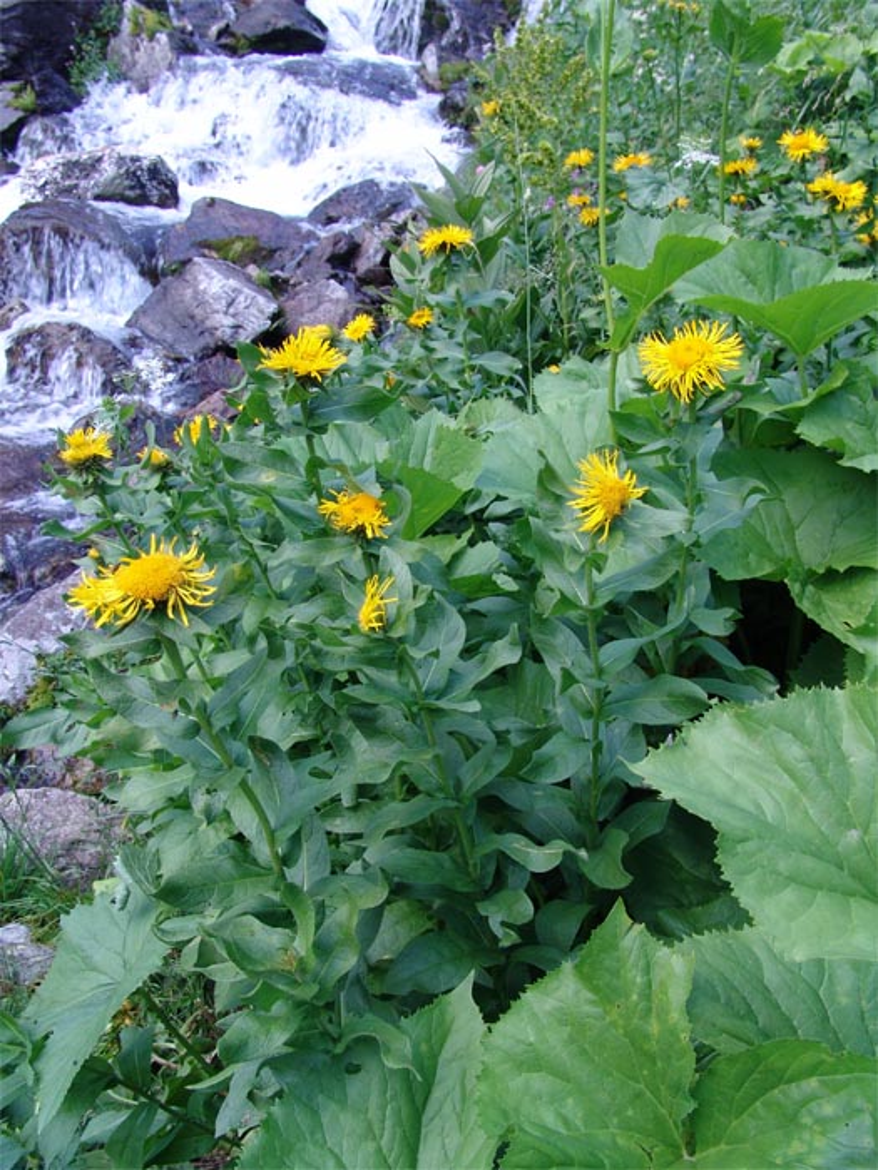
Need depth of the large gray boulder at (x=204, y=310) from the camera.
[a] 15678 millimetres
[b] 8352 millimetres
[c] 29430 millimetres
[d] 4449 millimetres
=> d
